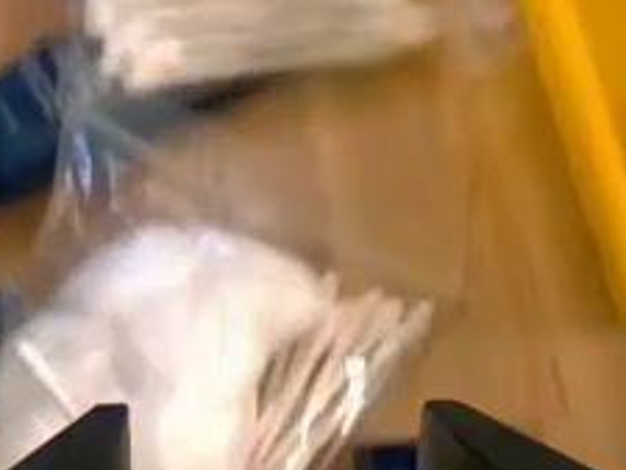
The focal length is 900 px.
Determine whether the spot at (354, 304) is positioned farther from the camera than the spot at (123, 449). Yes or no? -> yes
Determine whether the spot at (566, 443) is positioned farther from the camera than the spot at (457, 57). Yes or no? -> no
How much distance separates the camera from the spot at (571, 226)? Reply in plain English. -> The spot at (571, 226) sits about 215 millimeters away.
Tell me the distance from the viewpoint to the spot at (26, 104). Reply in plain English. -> Around 207 millimeters.
